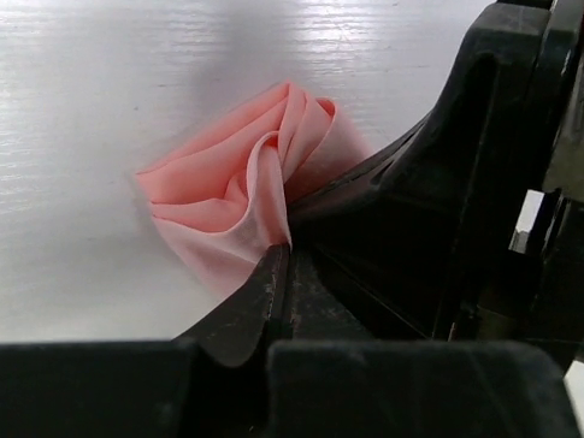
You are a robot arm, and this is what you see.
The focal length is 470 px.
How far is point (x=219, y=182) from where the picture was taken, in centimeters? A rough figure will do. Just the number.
16

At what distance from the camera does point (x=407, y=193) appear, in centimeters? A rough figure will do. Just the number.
11

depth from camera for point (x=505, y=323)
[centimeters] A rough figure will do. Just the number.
10

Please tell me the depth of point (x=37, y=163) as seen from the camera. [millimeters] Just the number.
147

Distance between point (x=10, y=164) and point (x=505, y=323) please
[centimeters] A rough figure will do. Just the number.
14

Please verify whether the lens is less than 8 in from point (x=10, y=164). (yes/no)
Yes.

